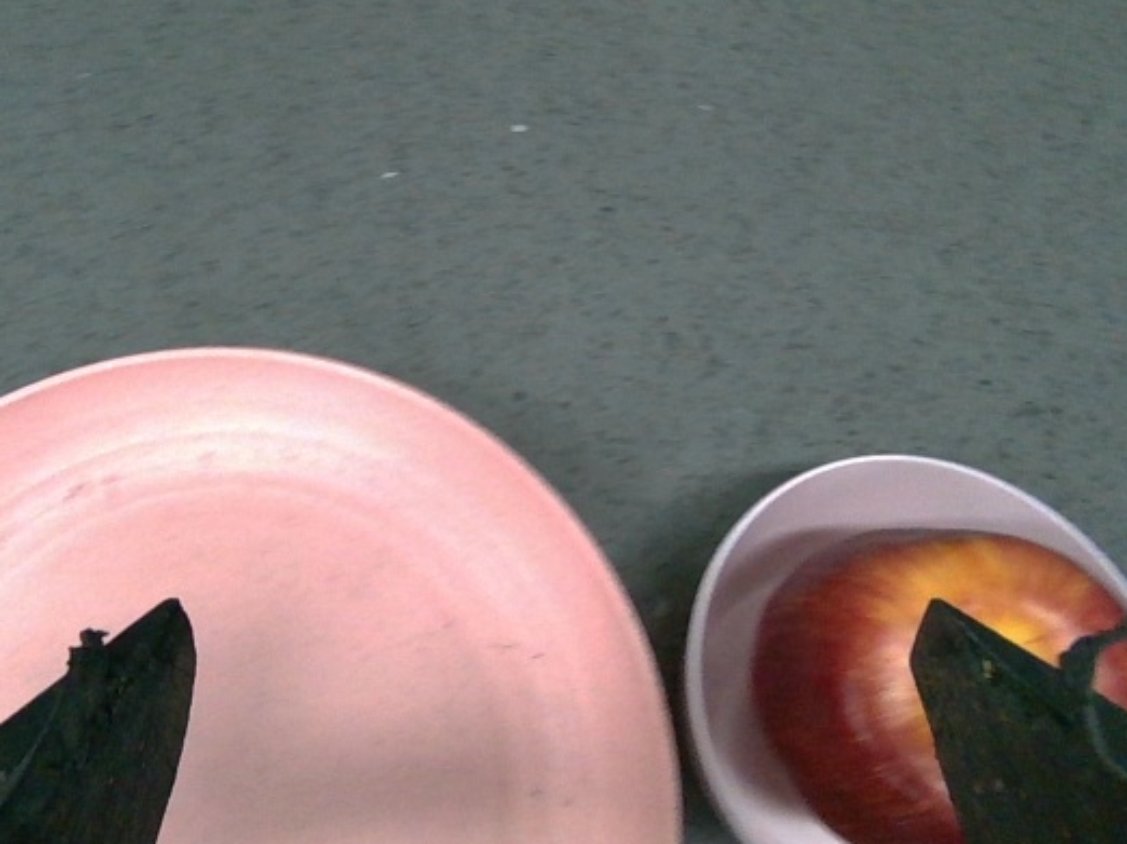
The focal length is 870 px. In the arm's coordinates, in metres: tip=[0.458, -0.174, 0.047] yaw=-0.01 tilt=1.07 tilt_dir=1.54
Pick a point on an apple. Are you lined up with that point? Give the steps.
Apple: at (858, 689)
Going straight down, the gripper lands at: (470, 823)
Error right in the image ≈ 0.078 m
Error up in the image ≈ 0.019 m
Image right, in the arm's axes = (cos(yaw), sin(yaw)) = (cos(-0.01), sin(-0.01)) = (1.000, -0.010)
Image up, in the arm's axes = (-sin(yaw), cos(yaw)) = (0.010, 1.000)
Move = error right × image right + error up × image up = 0.078 × (1.000, -0.010) + 0.019 × (0.010, 1.000) = (0.078, 0.018) m
New position = tip + move = (0.458, -0.174) + (0.078, 0.018) = (0.536, -0.156) m
Length of the move = √(0.078² + 0.018²) = 0.080 m
Lined up (within 0.02 m)? 0.080 ≥ 0.02, so no
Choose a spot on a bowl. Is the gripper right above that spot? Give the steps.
Bowl: at (737, 590)
Going straight down, the gripper lands at: (470, 823)
Error right in the image ≈ 0.067 m
Error up in the image ≈ 0.055 m
Image right, in the arm's axes = (cos(yaw), sin(yaw)) = (cos(-0.01), sin(-0.01)) = (1.000, -0.010)
Image up, in the arm's axes = (-sin(yaw), cos(yaw)) = (0.010, 1.000)
Move = error right × image right + error up × image up = 0.067 × (1.000, -0.010) + 0.055 × (0.010, 1.000) = (0.068, 0.054) m
New position = tip + move = (0.458, -0.174) + (0.068, 0.054) = (0.526, -0.120) m
Length of the move = √(0.068² + 0.054²) = 0.087 m
Lined up (within 0.02 m)? 0.087 ≥ 0.02, so no
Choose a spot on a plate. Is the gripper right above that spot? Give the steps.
Plate: at (318, 635)
Going straight down, the gripper lands at: (470, 823)
Error right in the image ≈ -0.041 m
Error up in the image ≈ 0.046 m
Image right, in the arm's axes = (cos(yaw), sin(yaw)) = (cos(-0.01), sin(-0.01)) = (1.000, -0.010)
Image up, in the arm's axes = (-sin(yaw), cos(yaw)) = (0.010, 1.000)
Move = error right × image right + error up × image up = -0.041 × (1.000, -0.010) + 0.046 × (0.010, 1.000) = (-0.041, 0.046) m
New position = tip + move = (0.458, -0.174) + (-0.041, 0.046) = (0.417, -0.128) m
Length of the move = √((-0.041)² + 0.046²) = 0.062 m
Lined up (within 0.02 m)? 0.062 ≥ 0.02, so no
